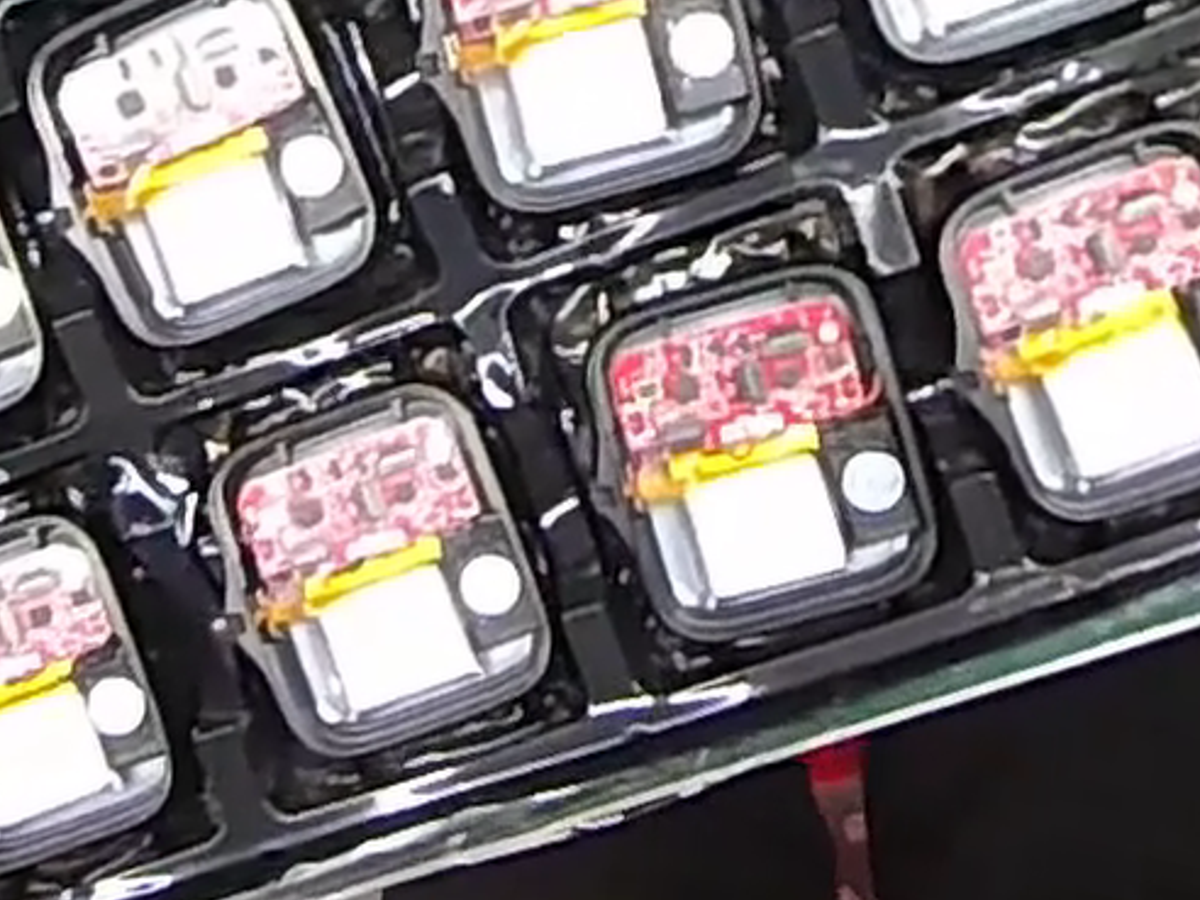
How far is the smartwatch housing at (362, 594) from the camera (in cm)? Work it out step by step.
Edges: (310, 420), (430, 736)
True span ≈ 4.4 cm
Span in the image = √((430 − 310)² + (736 − 420)²) = 338 px
Focal length ≈ 1740 px
Depth = focal length × true span / span in the image = 1740 × 4.4 / 338 = 22.7 cm
